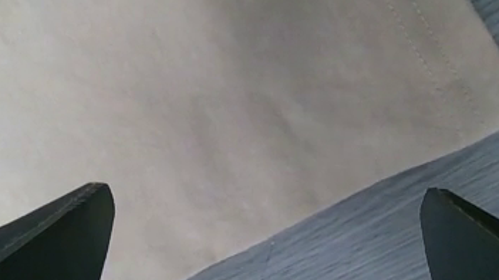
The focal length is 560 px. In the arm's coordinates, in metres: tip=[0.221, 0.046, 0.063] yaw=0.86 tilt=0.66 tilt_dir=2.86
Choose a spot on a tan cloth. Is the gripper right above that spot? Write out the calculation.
Tan cloth: at (191, 2)
Spot straight below the gripper: (311, 147)
Offset right in the picture ≈ -0.044 m
Offset up in the picture ≈ 0.050 m
Picture right, in the arm's axes = (cos(yaw), sin(yaw)) = (cos(0.86), sin(0.86)) = (0.652, 0.758)
Picture up, in the arm's axes = (-sin(yaw), cos(yaw)) = (-0.758, 0.652)
Move = offset right · picture right + offset up · picture up = -0.044 · (0.652, 0.758) + 0.050 · (-0.758, 0.652) = (-0.067, -0.001) m
New position = tip + move = (0.221, 0.046) + (-0.067, -0.001) = (0.154, 0.045) m
Distance to move = √((-0.067)² + (-0.001)²) = 0.067 m
Lined up (within 0.02 m)? 0.067 ≥ 0.02, so no
